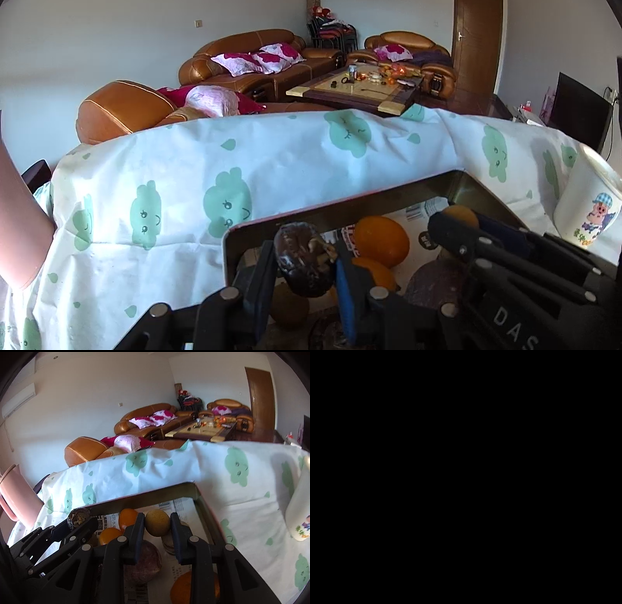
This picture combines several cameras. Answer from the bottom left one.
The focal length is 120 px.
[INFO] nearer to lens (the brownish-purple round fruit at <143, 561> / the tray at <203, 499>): The brownish-purple round fruit
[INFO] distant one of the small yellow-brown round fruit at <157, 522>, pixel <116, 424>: Pixel <116, 424>
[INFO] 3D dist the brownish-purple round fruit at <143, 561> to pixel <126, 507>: 10.0cm
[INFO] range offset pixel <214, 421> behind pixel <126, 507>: 136.8cm
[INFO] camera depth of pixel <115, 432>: 230.1cm
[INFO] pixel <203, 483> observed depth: 16.9cm
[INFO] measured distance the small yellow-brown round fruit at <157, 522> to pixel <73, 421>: 250.1cm
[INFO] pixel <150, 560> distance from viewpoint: 9.1cm
